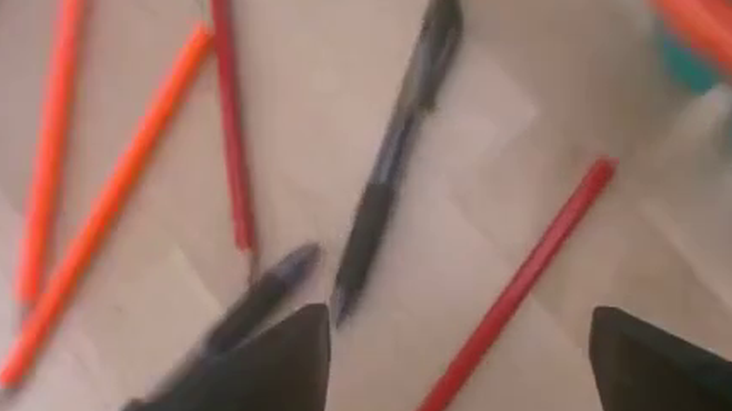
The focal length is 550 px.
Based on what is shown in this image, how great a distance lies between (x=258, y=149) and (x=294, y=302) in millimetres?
61

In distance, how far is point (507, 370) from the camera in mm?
182

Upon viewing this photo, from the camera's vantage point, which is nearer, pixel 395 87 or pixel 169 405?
pixel 169 405

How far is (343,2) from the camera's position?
0.740 ft

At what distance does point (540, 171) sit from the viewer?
19.4cm

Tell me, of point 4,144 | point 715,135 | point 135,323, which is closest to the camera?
point 715,135

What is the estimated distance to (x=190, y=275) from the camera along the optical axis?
0.215 meters

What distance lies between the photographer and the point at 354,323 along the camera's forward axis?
197 mm

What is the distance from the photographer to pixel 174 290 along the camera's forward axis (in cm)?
21.5

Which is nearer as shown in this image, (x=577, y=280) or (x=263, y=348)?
(x=263, y=348)

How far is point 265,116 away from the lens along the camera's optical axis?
22.2 centimetres

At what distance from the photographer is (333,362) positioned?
19.6 cm

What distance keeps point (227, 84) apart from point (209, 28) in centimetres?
2.9

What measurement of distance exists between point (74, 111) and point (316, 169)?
0.356 ft

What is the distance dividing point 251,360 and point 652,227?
155mm

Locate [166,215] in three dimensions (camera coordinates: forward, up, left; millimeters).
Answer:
(223, -4, 77)

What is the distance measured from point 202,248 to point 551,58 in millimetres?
149

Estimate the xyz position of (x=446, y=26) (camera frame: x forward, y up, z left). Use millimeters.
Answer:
(212, 67, -31)

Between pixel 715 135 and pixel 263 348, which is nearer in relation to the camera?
pixel 263 348

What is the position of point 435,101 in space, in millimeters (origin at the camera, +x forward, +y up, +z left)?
(208, 38, -26)

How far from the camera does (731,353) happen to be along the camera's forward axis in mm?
167

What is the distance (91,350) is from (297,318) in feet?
0.521

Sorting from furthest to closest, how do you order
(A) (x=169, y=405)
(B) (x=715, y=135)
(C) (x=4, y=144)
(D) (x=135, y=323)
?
(C) (x=4, y=144)
(D) (x=135, y=323)
(B) (x=715, y=135)
(A) (x=169, y=405)
